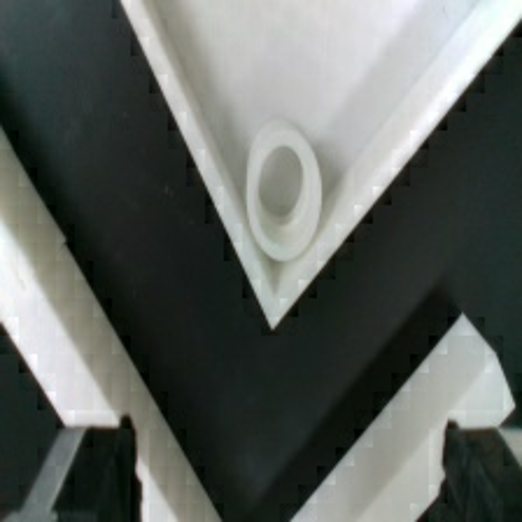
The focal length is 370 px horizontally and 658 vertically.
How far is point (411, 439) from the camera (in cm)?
18.9
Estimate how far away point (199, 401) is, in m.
0.20
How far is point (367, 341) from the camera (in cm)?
20.2
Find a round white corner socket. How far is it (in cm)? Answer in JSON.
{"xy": [280, 238], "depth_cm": 16.4}
